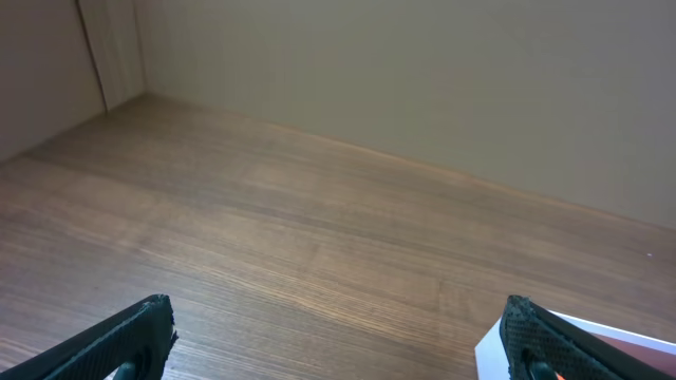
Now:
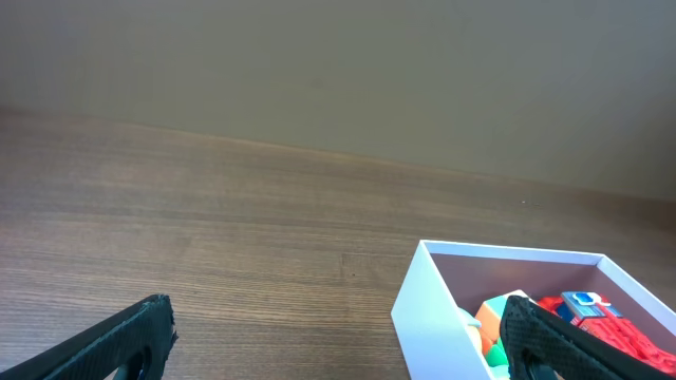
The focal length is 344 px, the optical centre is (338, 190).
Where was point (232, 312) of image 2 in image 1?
[346, 317]
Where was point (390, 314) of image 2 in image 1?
[474, 348]
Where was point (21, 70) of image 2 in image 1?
[207, 78]
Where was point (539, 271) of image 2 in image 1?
[634, 353]
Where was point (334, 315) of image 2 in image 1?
[425, 337]
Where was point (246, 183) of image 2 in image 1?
[364, 196]
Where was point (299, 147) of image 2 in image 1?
[414, 161]
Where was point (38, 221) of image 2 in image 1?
[218, 212]
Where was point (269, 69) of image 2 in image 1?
[398, 91]
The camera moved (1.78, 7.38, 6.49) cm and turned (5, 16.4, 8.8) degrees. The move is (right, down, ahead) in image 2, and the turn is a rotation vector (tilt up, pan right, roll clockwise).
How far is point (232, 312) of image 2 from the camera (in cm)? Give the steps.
Match in image 1: (346, 317)
Lens distortion: small
Without the rotation = (346, 317) rotated by (-5, -16.4, -8.8) degrees = (268, 361)
Shift in y = 361 − 312 = 49 px
Pixels from centre = 361 − 190 = 171 px
Depth = (focal length × move down − pixels from centre × move ahead) / shift = (344 × 7.38 − 171 × 6.49) / 49 = (2538.72 − 1109.79) / 49 = 1428.93 / 49 = 29.2 cm
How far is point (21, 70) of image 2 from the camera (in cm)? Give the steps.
Match in image 1: (207, 78)
Lens distortion: small
Without the rotation = (207, 78) rotated by (-5, -16.4, -8.8) degrees = (65, 126)
Shift in y = 126 − 70 = 56 px
Pixels from centre = 126 − 190 = -64 px
Depth = (focal length × move down − pixels from centre × move ahead) / shift = (344 × 7.38 − (-64) × 6.49) / 56 = (2538.72 − (-415.36)) / 56 = 2954.08 / 56 = 52.8 cm
